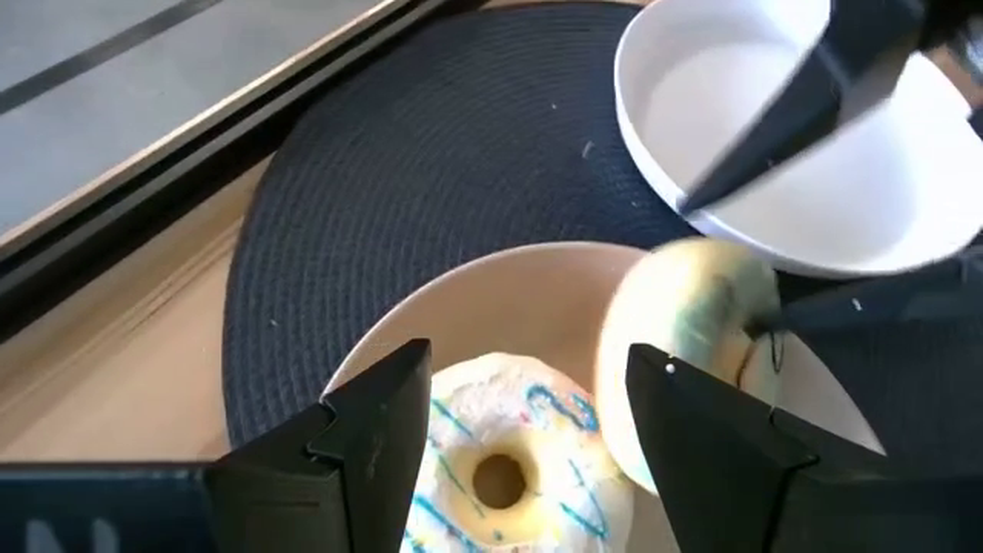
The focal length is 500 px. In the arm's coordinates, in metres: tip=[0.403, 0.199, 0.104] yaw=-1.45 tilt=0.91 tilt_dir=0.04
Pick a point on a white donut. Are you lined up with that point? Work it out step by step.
White donut: pixel (524, 489)
Going straight down, the gripper lands at: (511, 432)
Error right in the picture ≈ 0.004 m
Error up in the picture ≈ -0.017 m
Picture right, in the arm's axes = (cos(yaw), sin(yaw)) = (cos(-1.45), sin(-1.45)) = (0.121, -0.993)
Picture up, in the arm's axes = (-sin(yaw), cos(yaw)) = (0.993, 0.121)
Move = error right × picture right + error up × picture up = 0.004 × (0.121, -0.993) + (-0.017) × (0.993, 0.121) = (-0.016, -0.006) m
Goal = tip + move = (0.403, 0.199) + (-0.016, -0.006) = (0.387, 0.193) m
Distance to move = √((-0.016)² + (-0.006)²) = 0.017 m
Lined up (within 0.02 m)? 0.017 < 0.02, so yes
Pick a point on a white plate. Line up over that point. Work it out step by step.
White plate: pixel (868, 208)
Going straight down, the gripper lands at: (511, 432)
Error right in the picture ≈ 0.187 m
Error up in the picture ≈ 0.121 m
Picture right, in the arm's axes = (cos(yaw), sin(yaw)) = (cos(-1.45), sin(-1.45)) = (0.121, -0.993)
Picture up, in the arm's axes = (-sin(yaw), cos(yaw)) = (0.993, 0.121)
Move = error right × picture right + error up × picture up = 0.187 × (0.121, -0.993) + 0.121 × (0.993, 0.121) = (0.143, -0.171) m
Goal = tip + move = (0.403, 0.199) + (0.143, -0.171) = (0.546, 0.028) m
Distance to move = √(0.143² + (-0.171)²) = 0.223 m
Lined up before moving (within 0.02 m)? 0.223 ≥ 0.02, so no
